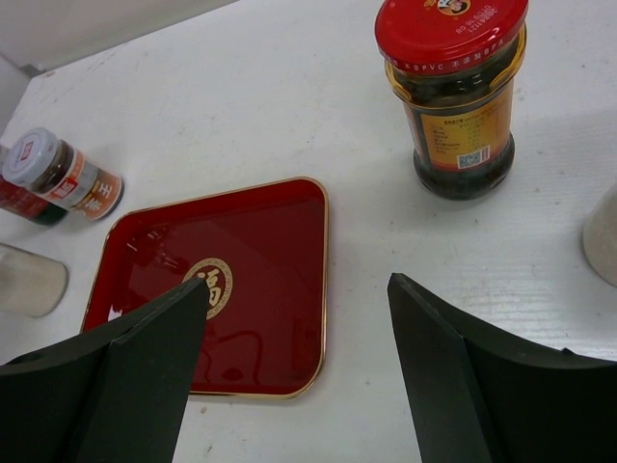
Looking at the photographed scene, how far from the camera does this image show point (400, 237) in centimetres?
27.8

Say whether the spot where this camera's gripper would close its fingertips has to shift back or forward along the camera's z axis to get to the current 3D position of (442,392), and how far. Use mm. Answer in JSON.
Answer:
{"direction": "back", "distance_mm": 57}

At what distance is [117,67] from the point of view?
56.6 cm

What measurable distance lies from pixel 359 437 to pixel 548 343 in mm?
126

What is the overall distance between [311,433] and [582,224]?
0.716 feet

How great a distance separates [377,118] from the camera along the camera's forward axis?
330mm

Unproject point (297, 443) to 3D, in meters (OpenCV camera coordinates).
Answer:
(-0.008, 0.137, 0.248)

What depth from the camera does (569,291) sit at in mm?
222

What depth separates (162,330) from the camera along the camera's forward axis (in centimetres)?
10.3

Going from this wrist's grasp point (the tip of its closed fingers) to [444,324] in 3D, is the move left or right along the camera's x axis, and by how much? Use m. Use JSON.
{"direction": "right", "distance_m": 0.038}

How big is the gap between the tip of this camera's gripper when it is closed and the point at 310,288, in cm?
13.9

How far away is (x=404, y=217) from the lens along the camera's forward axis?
28.3cm

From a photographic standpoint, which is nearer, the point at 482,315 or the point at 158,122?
the point at 482,315

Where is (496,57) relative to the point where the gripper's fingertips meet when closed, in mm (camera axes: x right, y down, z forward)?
(86, -97, 14)

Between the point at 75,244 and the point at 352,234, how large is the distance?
33.1 cm

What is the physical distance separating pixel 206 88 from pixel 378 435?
0.404 meters

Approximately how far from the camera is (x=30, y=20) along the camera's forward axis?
0.614 metres

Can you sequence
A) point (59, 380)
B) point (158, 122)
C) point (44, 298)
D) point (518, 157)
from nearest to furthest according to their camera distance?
point (59, 380), point (518, 157), point (44, 298), point (158, 122)

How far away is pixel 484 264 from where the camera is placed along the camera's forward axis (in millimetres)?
247

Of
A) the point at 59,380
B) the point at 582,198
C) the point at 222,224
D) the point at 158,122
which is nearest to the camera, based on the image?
the point at 59,380

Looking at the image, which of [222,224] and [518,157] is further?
[222,224]

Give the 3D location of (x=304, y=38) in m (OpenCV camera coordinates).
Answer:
(-0.007, -0.216, 0.414)

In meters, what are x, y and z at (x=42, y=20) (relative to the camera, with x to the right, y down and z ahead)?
(-0.435, -0.349, 0.611)

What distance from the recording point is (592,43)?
279mm

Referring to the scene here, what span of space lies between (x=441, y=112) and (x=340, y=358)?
168mm

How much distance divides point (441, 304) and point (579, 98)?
25.0 cm

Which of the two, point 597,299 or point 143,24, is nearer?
point 597,299
